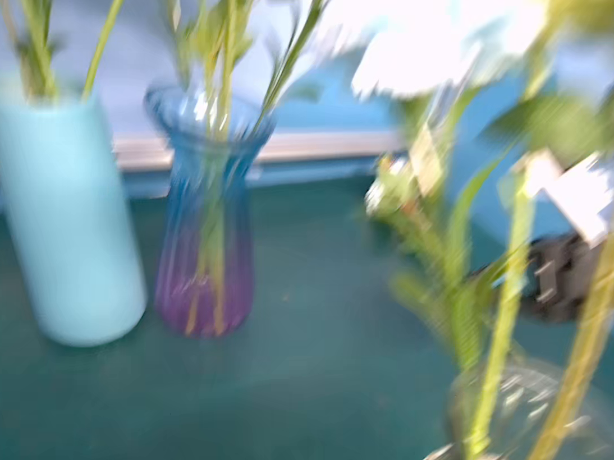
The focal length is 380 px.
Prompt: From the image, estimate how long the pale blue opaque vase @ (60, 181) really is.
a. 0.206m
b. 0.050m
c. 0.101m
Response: a. 0.206m

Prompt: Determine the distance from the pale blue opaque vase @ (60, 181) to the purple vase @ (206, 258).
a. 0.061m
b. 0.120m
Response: b. 0.120m

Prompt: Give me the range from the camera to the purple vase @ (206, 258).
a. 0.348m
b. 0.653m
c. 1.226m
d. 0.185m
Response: a. 0.348m

